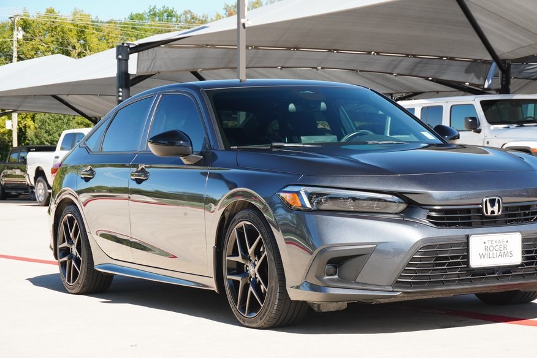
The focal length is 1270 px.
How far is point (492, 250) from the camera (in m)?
6.064
